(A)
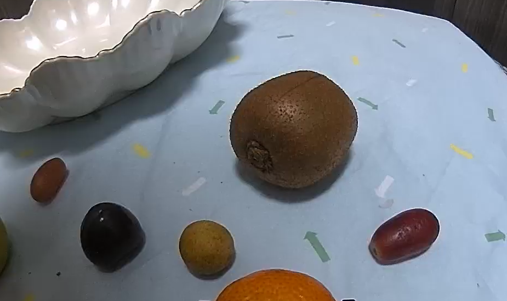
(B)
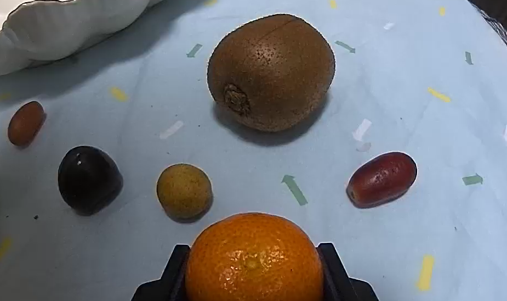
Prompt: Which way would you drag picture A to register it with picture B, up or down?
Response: up

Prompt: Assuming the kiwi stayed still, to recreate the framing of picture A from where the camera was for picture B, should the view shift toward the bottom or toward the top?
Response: toward the top

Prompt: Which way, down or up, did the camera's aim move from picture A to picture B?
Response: down

